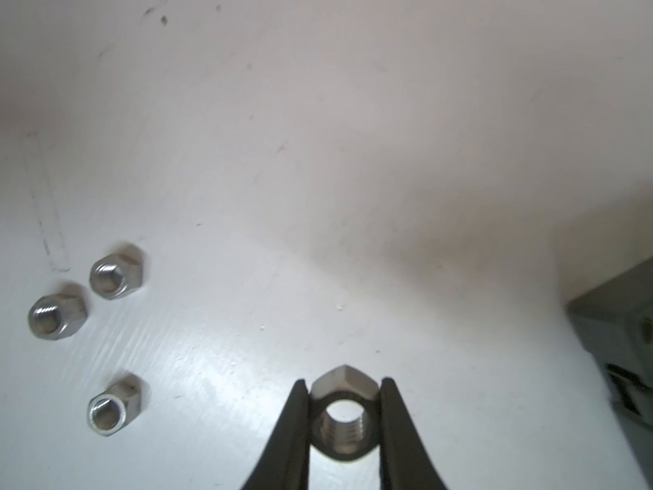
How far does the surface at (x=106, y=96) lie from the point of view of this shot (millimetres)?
191
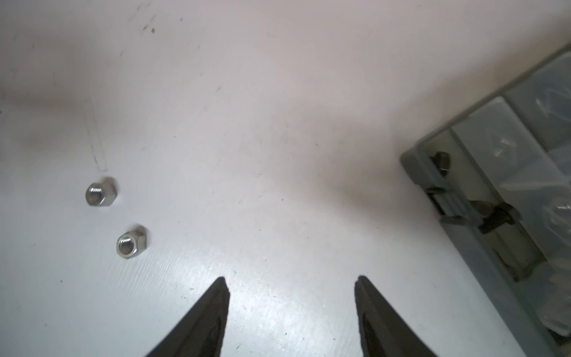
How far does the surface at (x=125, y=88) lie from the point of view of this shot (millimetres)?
240
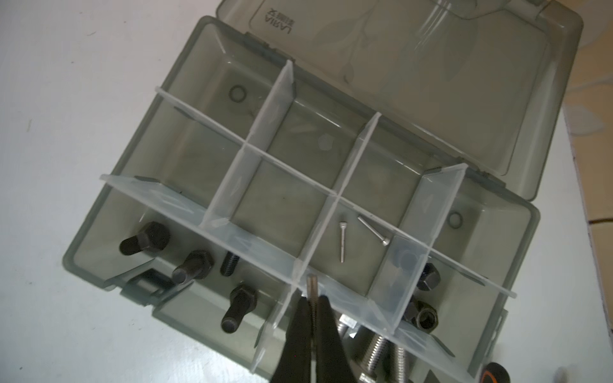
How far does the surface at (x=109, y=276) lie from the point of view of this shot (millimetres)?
152
